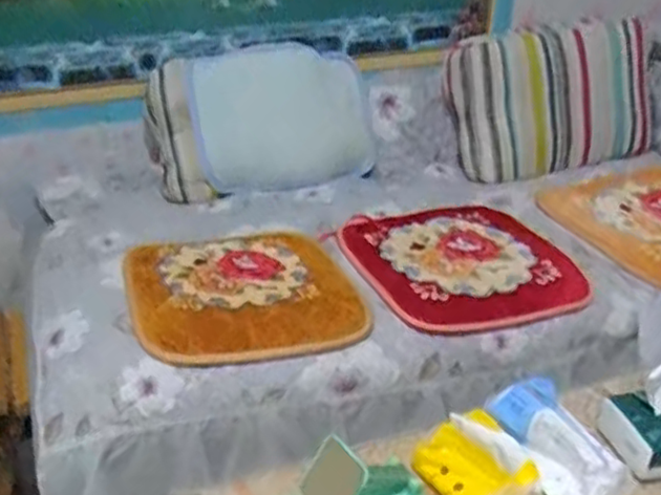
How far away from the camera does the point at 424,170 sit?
1.691m

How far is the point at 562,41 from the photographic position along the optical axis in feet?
5.446

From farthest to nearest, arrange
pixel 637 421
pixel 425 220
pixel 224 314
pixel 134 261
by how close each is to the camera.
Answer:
1. pixel 425 220
2. pixel 134 261
3. pixel 224 314
4. pixel 637 421

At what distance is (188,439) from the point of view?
100.3cm

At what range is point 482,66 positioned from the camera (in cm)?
159.3

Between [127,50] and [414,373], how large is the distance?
1015 millimetres

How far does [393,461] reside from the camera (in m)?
0.687

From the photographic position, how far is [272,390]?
3.412 feet

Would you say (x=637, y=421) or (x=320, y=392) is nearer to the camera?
(x=637, y=421)

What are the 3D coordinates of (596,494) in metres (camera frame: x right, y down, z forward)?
(0.247, 0.230, 0.649)

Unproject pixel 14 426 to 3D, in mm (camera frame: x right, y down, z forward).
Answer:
(-502, 284, 1072)

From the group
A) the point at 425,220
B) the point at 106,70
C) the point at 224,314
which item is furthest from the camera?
the point at 106,70

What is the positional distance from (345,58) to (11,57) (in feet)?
2.566

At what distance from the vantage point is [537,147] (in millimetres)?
1678

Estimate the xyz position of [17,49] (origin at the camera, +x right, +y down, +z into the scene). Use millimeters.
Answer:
(-673, -425, 1489)

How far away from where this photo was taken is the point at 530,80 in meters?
1.644

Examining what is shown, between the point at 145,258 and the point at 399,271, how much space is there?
45.9 centimetres

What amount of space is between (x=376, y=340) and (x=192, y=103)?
76.3 cm

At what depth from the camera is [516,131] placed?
1.655 metres

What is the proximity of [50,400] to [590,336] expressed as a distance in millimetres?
893

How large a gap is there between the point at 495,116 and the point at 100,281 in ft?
3.146

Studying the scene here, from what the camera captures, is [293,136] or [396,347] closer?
[396,347]

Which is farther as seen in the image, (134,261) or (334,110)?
(334,110)
